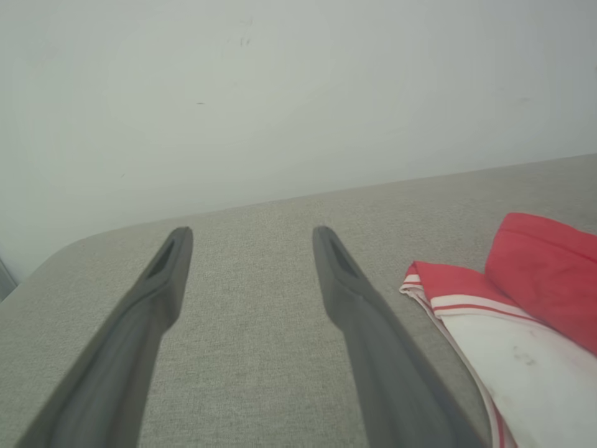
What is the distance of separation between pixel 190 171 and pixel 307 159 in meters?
0.254

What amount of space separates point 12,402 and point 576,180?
2.244ft

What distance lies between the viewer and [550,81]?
0.635 m

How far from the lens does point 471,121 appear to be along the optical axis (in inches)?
25.84

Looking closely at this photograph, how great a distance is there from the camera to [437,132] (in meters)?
0.660

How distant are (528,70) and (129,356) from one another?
814mm

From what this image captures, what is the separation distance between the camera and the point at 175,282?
86mm

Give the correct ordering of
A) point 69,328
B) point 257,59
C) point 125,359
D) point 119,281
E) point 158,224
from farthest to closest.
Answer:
1. point 257,59
2. point 158,224
3. point 119,281
4. point 69,328
5. point 125,359

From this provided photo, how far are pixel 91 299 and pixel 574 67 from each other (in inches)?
36.93

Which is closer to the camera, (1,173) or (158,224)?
(158,224)

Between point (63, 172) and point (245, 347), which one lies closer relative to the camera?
point (245, 347)

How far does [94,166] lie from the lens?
24.06 inches

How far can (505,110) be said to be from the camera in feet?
2.145

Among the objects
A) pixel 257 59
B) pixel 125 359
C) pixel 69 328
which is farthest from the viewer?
pixel 257 59

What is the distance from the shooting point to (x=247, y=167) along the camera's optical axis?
646mm

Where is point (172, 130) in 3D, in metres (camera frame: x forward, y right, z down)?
(0.594, -0.257, -0.192)

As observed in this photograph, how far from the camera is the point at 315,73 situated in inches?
22.57

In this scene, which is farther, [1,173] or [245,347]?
[1,173]

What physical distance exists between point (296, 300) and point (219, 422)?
0.118 metres

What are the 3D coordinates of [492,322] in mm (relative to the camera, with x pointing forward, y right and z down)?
(227, 135, 69)

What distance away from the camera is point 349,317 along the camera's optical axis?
0.255 feet

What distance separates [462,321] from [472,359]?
0.029 metres

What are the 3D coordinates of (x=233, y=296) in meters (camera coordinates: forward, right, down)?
(0.302, -0.065, 0.072)
